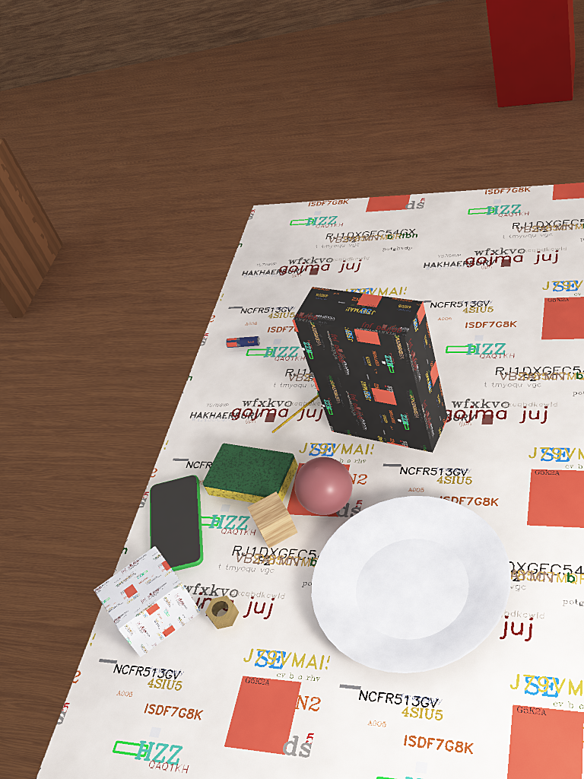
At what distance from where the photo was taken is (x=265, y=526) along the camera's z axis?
116.6 centimetres

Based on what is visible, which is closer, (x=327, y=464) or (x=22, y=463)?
(x=327, y=464)

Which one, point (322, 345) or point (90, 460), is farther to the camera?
point (90, 460)

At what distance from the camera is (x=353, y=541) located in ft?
3.777

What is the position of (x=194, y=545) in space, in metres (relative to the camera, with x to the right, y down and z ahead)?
(-0.124, 0.197, 1.216)

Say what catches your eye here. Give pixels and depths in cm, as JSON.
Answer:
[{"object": "block", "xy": [272, 519], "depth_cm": 116.9}, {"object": "box", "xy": [147, 601], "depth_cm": 110.3}]

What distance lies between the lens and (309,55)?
335.4 cm

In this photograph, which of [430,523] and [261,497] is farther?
[261,497]

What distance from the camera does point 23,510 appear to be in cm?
226.5

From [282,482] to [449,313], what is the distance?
368mm

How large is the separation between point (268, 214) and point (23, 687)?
1.071 m

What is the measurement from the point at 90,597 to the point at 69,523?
0.730ft

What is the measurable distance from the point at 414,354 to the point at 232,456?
0.997 feet

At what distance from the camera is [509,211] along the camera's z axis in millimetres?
1500

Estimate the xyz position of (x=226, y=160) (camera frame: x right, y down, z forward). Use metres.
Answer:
(-0.209, -0.725, 3.042)

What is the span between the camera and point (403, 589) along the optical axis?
1102mm

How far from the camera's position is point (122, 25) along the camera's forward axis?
353.7cm

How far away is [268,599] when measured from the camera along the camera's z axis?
1145mm
